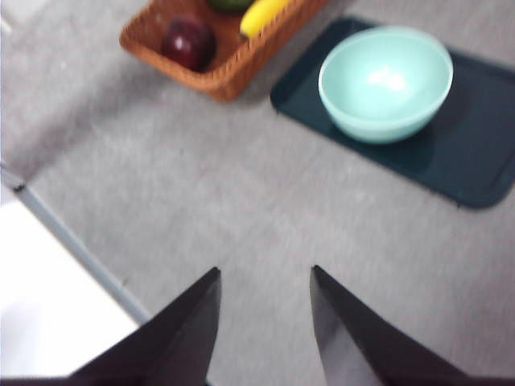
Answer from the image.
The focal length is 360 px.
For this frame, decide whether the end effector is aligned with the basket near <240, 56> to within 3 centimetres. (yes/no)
No.
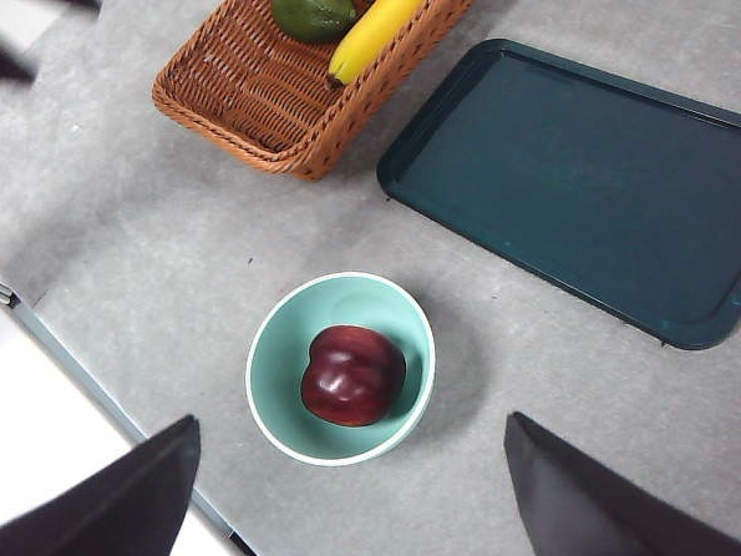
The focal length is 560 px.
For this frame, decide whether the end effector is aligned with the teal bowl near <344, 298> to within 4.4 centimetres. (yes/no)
No.
